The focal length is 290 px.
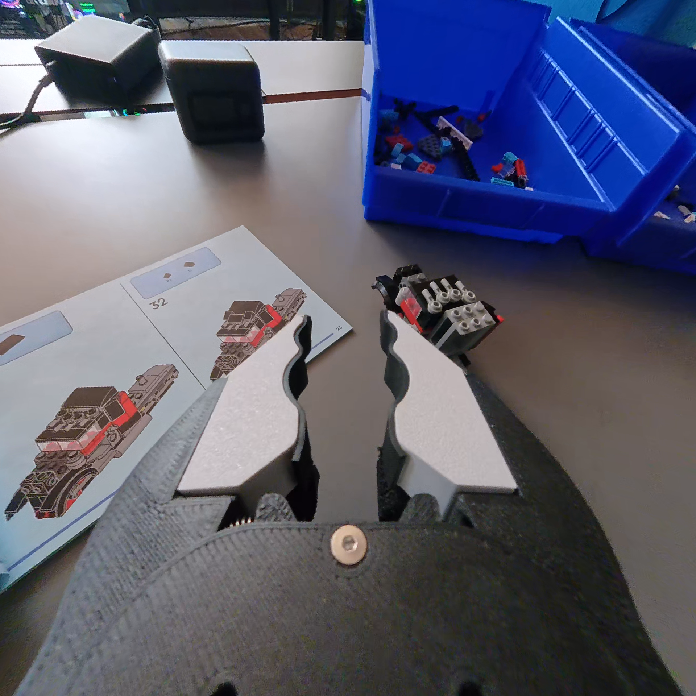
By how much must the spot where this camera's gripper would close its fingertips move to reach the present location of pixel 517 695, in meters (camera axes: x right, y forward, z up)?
(0.021, -0.116, -0.060)

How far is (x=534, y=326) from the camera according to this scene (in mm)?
229

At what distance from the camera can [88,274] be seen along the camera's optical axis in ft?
0.624

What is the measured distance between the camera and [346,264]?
0.230 m

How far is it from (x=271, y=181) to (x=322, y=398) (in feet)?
0.698

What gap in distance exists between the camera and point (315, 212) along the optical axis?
0.840 feet

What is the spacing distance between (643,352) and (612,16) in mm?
418

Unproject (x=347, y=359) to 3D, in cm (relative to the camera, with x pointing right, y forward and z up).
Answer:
(-0.1, 18.9, -0.7)

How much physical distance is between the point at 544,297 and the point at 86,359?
1.072 ft

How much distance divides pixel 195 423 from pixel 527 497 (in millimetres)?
81

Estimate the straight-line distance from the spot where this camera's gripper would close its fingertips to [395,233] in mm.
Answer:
143

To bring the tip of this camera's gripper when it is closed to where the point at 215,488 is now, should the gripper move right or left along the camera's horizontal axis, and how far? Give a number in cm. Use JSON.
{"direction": "left", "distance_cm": 2.9}

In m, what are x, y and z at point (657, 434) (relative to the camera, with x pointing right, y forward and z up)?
(0.208, 0.196, -0.058)

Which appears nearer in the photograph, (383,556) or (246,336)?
(383,556)

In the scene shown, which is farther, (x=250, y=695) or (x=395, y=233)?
(x=395, y=233)

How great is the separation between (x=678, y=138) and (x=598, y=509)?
0.247m

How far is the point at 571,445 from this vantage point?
18.3 cm

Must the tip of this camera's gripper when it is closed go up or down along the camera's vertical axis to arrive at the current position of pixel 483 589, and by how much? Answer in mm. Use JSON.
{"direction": "down", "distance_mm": 53}

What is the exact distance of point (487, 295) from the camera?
23.8 centimetres

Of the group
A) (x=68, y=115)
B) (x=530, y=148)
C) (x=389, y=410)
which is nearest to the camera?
(x=389, y=410)

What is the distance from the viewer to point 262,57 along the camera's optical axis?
1.306ft

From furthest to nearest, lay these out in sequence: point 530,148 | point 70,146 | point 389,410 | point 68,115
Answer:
point 530,148, point 68,115, point 70,146, point 389,410

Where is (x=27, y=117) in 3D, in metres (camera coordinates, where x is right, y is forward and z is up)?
(-0.286, 0.261, 0.206)

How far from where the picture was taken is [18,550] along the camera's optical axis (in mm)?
120

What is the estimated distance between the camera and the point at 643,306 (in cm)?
26.0

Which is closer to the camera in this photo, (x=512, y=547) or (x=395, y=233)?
(x=512, y=547)

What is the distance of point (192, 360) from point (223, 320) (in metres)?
0.031
